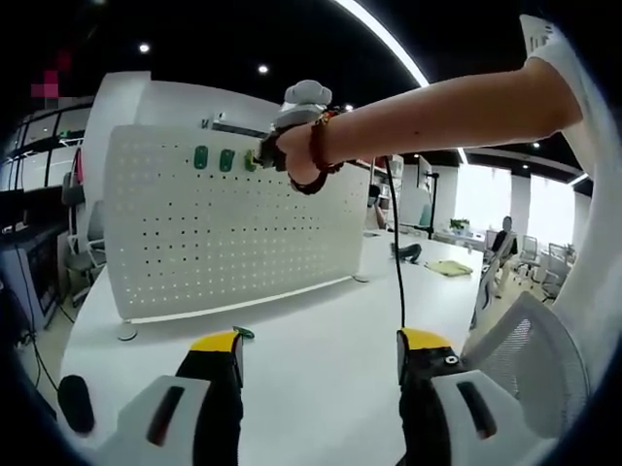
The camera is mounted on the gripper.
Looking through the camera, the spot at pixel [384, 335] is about 15 in away.
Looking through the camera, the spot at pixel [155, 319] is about 12 in away.
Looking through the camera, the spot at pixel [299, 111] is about 9 in away.
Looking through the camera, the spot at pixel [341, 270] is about 26 in away.
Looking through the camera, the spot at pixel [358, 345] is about 13 in away.
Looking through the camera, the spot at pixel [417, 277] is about 29 in away.
